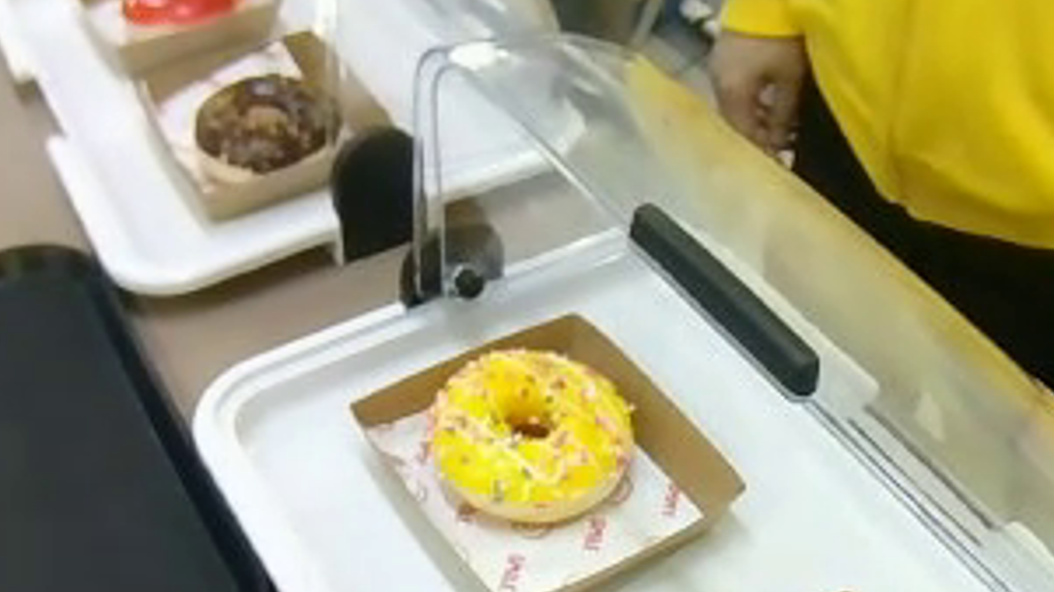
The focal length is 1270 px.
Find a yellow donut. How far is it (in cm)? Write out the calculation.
Position in the image: (534, 432)
Edge pixels: (432, 436), (632, 436)
Span in the image = 632 - 432 = 200 px
Physical span ~ 9.1 cm
Depth = focal length * physical span / span in the image = 1270 * 9.1 / 200 = 57.8 cm
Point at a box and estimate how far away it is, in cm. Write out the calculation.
Position in the image: (681, 485)
Edge pixels: (426, 521), (665, 396)
Span in the image = sqrt((665 - 426)**2 + (521 - 396)**2) = 270 px
Physical span ~ 12.9 cm
Depth = focal length * physical span / span in the image = 1270 * 12.9 / 270 = 60.7 cm
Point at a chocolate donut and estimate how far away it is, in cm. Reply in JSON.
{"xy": [267, 120], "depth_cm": 73.5}
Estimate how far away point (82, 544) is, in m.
0.544
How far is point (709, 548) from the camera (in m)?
0.580
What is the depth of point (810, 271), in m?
0.445
